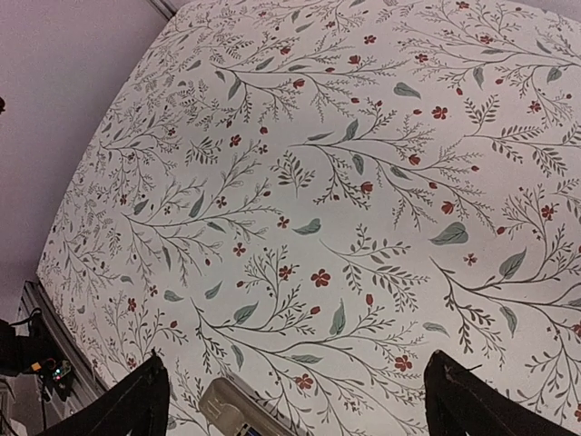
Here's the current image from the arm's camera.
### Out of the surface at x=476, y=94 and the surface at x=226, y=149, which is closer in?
Closer: the surface at x=476, y=94

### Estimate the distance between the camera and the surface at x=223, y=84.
Its depth is about 41.2 centimetres.

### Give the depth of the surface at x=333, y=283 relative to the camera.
26.8 centimetres.

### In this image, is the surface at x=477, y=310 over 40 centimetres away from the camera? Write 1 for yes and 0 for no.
0

